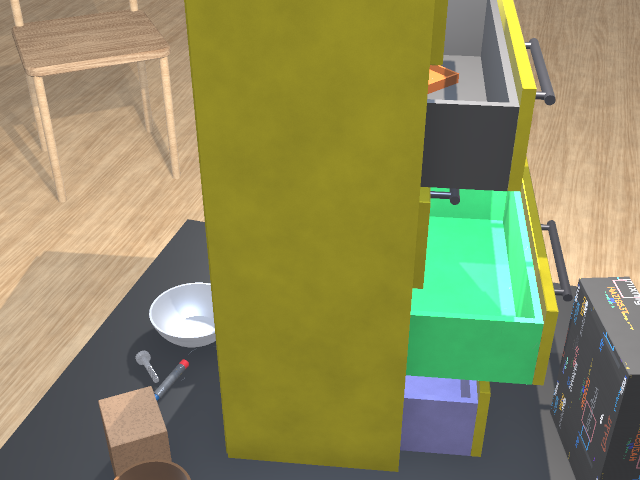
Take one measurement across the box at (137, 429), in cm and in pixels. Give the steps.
True size: about 6.3 cm
Edge pixels: (106, 438), (164, 423)
Size in pixels = sqrt((164 - 106)^2 + (438 - 423)^2) = 60 px
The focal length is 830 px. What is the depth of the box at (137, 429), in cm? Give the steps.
Distance from the camera = focal length * true size / size in pixels = 830 * 6.3 / 60 = 87.2 cm
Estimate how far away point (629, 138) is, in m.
3.055
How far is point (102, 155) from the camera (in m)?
2.949
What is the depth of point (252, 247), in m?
0.821
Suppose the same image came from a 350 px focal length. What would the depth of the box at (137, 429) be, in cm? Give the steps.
Distance from the camera = focal length * true size / size in pixels = 350 * 6.3 / 60 = 36.8 cm
